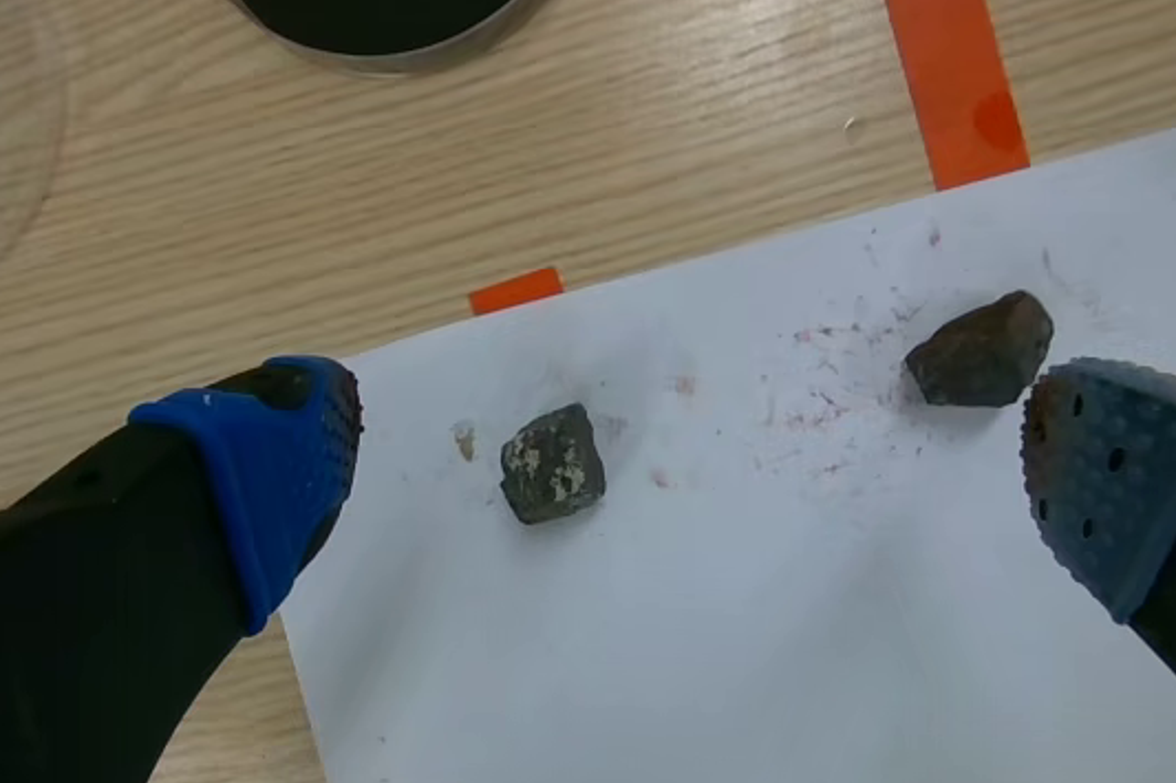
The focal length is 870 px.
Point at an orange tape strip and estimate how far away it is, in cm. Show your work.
Location: (541, 285)
Edge pixels: (470, 305), (559, 278)
Span in pixels = sqrt((559 - 470)^2 + (305 - 278)^2) = 93 px
Actual span: about 2.0 cm
Depth = focal length * actual span / span in pixels = 870 * 2.0 / 93 = 18.7 cm
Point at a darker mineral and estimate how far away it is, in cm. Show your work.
Location: (982, 358)
Edge pixels: (922, 391), (1050, 327)
Span in pixels = sqrt((1050 - 922)^2 + (391 - 327)^2) = 143 px
Actual span: about 2.8 cm
Depth = focal length * actual span / span in pixels = 870 * 2.8 / 143 = 17.0 cm
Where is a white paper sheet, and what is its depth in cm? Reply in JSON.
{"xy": [806, 673], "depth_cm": 18.7}
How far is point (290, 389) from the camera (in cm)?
10.1
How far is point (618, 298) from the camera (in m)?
0.188
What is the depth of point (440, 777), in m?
0.193
